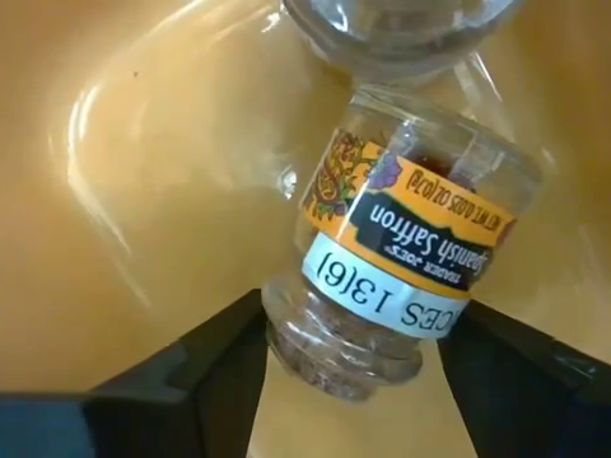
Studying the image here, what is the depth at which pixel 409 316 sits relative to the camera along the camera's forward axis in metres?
0.079

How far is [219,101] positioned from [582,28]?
96 millimetres

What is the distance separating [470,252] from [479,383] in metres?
0.027

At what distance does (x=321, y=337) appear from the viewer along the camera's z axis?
0.082 meters

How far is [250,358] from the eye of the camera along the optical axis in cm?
8.4

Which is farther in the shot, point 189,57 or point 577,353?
point 189,57

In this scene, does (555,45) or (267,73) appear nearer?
(555,45)

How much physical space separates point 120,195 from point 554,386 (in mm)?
126

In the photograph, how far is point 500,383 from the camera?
7.3 centimetres

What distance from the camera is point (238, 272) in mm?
138

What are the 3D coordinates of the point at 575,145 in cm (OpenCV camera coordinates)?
(6.9, -2.1, 10.4)

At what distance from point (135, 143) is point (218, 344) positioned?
85 mm

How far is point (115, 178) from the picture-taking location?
0.133 meters

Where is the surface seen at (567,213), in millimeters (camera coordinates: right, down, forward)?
(71, -4, 110)

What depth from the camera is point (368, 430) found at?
14.9 centimetres

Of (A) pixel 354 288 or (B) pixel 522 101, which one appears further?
(B) pixel 522 101

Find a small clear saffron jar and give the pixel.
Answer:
[395,275]

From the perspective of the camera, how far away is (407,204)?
0.073 metres
